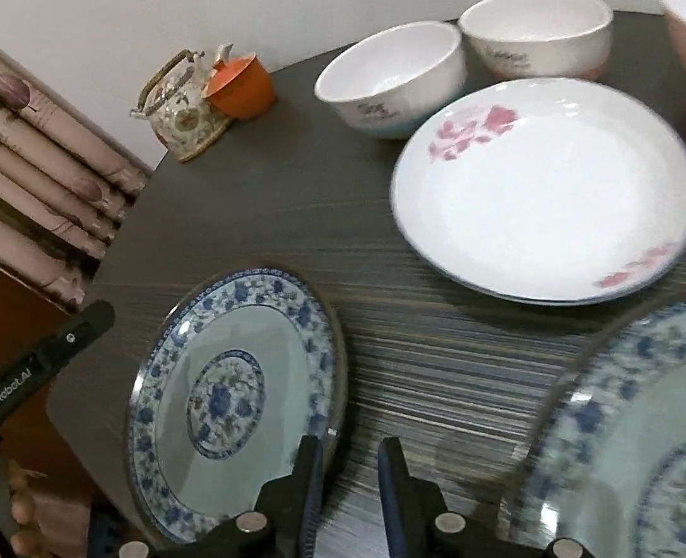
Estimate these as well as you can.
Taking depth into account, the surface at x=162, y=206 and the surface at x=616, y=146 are 19.6in apart.
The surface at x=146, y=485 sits 8.7in from the camera.
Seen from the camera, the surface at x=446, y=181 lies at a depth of 8.9in.
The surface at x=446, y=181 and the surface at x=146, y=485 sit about 11.2in from each other.
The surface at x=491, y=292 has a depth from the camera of 6.1in.
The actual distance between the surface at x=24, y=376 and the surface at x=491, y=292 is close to 8.5in.
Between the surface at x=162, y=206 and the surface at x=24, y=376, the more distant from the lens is the surface at x=162, y=206.
